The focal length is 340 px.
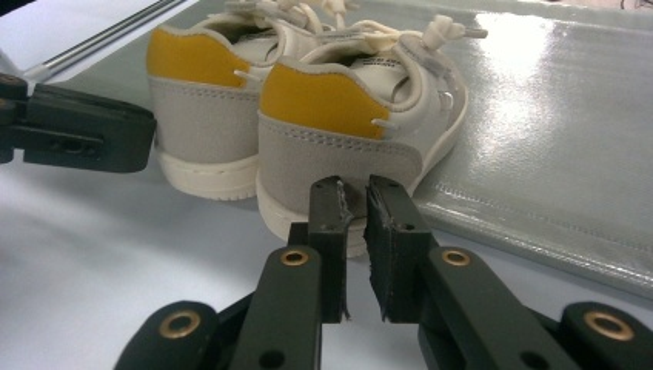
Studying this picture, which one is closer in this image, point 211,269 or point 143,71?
point 211,269

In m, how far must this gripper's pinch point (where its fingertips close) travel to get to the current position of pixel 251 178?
0.054

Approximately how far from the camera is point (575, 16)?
0.951ft

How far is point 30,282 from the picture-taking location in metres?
0.152

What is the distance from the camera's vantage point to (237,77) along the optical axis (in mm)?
115

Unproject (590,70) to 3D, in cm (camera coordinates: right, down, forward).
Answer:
(19.0, -8.2, 23.8)

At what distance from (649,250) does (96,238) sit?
259 millimetres

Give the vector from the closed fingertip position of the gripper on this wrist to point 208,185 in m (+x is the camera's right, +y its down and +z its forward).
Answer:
(-0.060, -0.006, 0.034)

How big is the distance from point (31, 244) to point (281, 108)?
16.3 centimetres

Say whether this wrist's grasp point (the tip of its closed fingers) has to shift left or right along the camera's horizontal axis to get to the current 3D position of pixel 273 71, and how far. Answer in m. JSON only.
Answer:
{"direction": "left", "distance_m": 0.023}

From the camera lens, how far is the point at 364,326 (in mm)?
134

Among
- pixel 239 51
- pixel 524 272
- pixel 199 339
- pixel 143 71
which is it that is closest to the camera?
pixel 199 339

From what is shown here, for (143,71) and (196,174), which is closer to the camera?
(196,174)

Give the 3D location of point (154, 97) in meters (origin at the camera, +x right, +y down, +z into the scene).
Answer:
(-0.071, -0.036, 0.139)

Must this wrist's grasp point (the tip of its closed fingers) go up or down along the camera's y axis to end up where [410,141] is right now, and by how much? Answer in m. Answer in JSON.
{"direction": "up", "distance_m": 0.019}

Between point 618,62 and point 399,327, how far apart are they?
0.849 feet

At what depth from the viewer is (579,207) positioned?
16.4 centimetres

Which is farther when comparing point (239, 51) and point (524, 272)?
point (524, 272)

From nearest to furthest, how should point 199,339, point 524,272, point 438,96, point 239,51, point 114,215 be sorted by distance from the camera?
point 199,339
point 438,96
point 239,51
point 524,272
point 114,215

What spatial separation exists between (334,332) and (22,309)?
13.6 centimetres

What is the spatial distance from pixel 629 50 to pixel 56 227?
398 millimetres

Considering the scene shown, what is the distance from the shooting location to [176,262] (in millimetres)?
156

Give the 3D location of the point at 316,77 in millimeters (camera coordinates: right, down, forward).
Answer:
(-2, -26, 82)

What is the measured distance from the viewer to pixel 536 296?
0.138 m

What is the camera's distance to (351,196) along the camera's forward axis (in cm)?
9.7

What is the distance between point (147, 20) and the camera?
0.325 metres

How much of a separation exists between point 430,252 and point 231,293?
4.08 inches
